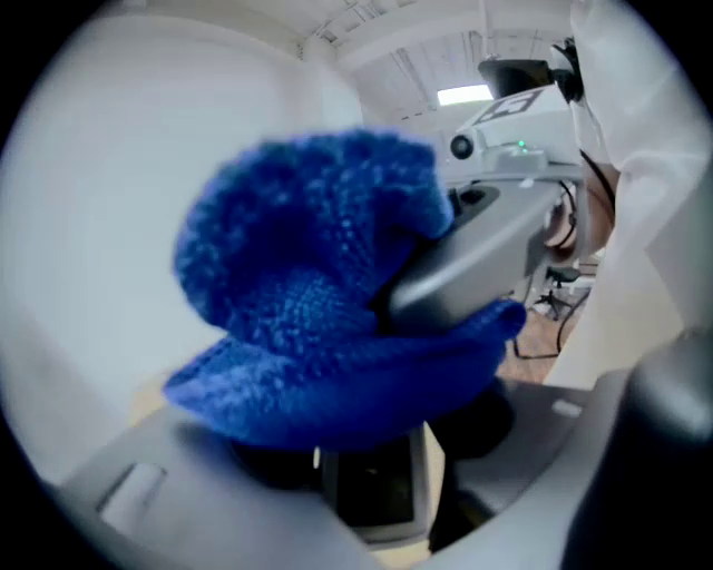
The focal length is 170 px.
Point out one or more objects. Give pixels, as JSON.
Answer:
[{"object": "remote control", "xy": [374, 502]}, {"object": "cloth", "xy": [324, 333]}]

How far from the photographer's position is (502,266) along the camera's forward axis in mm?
58
